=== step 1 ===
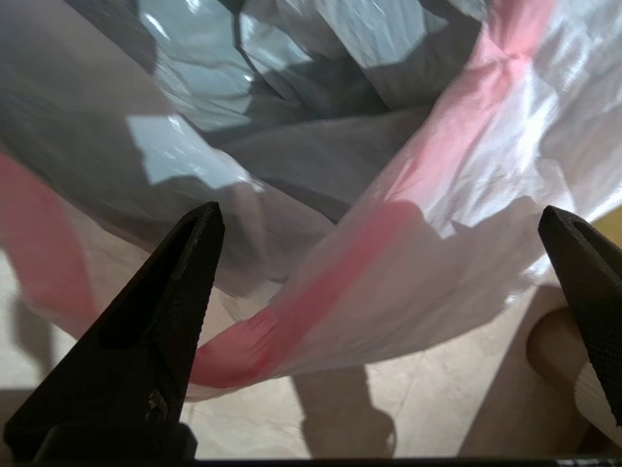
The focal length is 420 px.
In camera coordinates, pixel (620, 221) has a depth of fifty-one centimetres.
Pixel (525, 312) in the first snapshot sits sixty-three centimetres from the camera.
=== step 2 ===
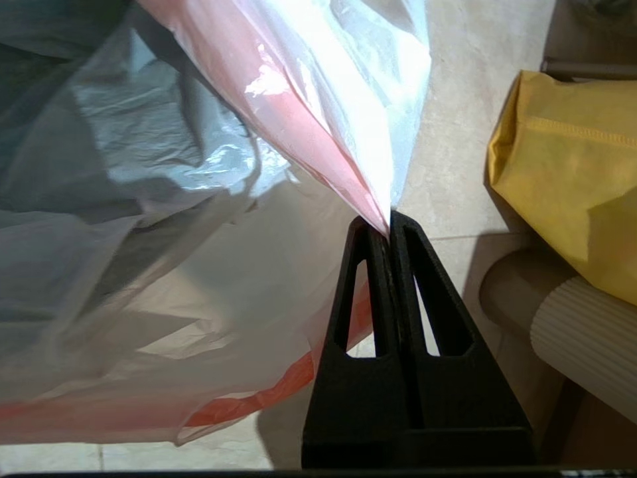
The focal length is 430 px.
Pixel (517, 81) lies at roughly fifty-two centimetres from the camera.
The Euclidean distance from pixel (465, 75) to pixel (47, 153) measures forty-two centimetres.
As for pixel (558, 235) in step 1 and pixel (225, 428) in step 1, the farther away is pixel (225, 428) in step 1.
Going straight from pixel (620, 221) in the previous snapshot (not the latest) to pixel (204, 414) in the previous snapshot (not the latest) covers fifty-eight centimetres.
